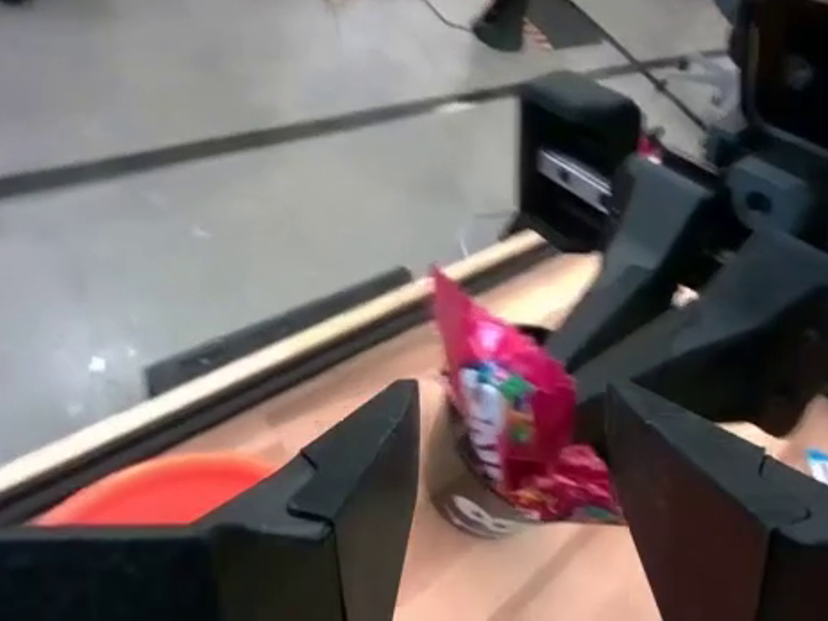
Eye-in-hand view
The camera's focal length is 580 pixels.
- Is the orange bucket located at (168, 489) less or more of a hazard to an arm working on the right side of the view than to one on the left?
- less
- Suppose a robot must pull the orange bucket located at (168, 489), not push it, so it lines up with the image centre. Which side of the orange bucket located at (168, 489) should the gripper hold, right or left?
- right
